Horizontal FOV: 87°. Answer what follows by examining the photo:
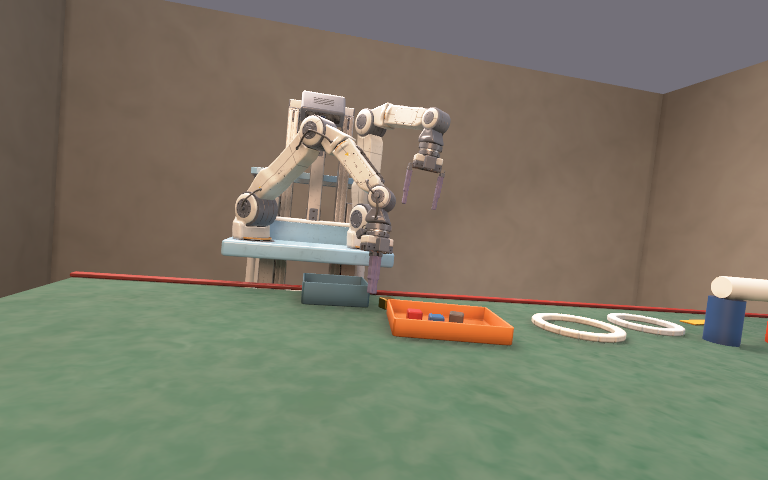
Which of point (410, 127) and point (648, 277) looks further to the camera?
point (648, 277)

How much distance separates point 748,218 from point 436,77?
2918 millimetres

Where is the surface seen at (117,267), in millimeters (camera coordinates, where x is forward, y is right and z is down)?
(3415, -2237, 231)

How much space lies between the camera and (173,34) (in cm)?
337.4

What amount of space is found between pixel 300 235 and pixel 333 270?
191mm

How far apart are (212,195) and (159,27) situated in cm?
142.3

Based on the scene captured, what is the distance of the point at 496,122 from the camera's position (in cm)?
398.4

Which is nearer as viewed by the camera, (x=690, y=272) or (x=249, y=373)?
(x=249, y=373)

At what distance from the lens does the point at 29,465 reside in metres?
0.355

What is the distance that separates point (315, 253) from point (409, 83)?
9.689ft

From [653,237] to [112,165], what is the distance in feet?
17.067

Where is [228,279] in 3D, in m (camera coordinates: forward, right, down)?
(3.596, -1.374, 0.349)

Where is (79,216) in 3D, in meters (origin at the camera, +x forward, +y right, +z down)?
(3.333, -2.494, -0.193)

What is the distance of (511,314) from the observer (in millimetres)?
1199

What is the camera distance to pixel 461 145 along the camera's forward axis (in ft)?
12.895

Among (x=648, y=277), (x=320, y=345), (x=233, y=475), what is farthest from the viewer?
(x=648, y=277)

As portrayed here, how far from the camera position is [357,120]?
138.7 cm

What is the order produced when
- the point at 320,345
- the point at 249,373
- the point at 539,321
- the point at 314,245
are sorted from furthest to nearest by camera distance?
1. the point at 314,245
2. the point at 539,321
3. the point at 320,345
4. the point at 249,373

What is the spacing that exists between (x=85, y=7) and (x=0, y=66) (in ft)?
3.218

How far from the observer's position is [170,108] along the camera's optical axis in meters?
3.409

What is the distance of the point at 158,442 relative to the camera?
0.406 m

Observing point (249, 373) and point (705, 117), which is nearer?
point (249, 373)

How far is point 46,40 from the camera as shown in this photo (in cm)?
301.9
